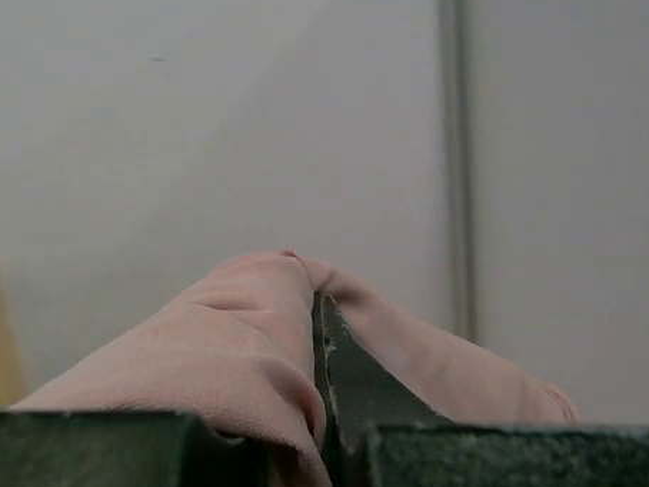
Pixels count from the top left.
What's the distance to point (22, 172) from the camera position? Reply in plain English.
72.1 cm.
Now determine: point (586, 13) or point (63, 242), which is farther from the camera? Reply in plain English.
Point (63, 242) is the farther one.
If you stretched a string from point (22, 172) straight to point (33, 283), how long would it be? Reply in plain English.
roughly 15.4 cm
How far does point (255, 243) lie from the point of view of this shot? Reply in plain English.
About 79.3 cm.
